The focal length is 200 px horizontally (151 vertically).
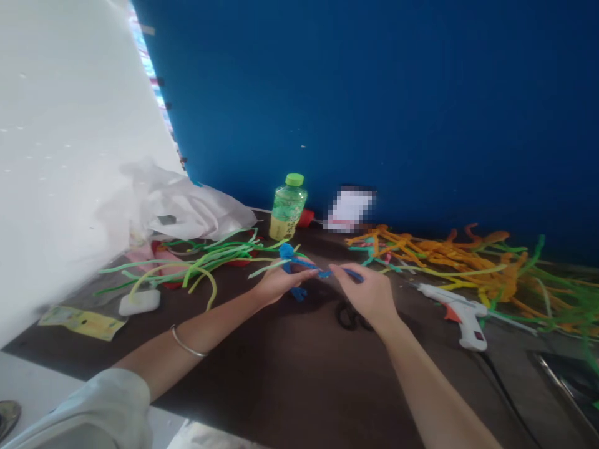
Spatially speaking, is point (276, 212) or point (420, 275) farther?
point (420, 275)

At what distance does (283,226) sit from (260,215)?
13.6cm

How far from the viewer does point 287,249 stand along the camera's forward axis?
34.8 cm

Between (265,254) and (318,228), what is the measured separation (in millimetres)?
173

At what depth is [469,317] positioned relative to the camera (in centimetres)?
38.6

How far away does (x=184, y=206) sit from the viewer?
36.5cm

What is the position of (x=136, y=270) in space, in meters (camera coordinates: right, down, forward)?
(-0.318, 0.121, 0.346)

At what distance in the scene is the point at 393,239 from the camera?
19.99 inches

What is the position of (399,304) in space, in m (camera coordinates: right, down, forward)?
(0.179, 0.196, 0.397)

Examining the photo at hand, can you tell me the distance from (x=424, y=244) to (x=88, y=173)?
682mm

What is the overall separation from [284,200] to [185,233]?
0.678ft

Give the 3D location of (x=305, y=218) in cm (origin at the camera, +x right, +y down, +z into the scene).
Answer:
(1.2, -2.1, 49.3)

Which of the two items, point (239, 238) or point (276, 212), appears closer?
point (276, 212)

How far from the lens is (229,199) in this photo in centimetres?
43.4

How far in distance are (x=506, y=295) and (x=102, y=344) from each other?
0.68m

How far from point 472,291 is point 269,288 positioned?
16.76 inches

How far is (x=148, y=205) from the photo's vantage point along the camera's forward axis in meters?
0.31

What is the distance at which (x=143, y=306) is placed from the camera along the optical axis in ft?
0.92

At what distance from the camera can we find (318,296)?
0.38 meters

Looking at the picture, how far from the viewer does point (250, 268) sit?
39.8 cm
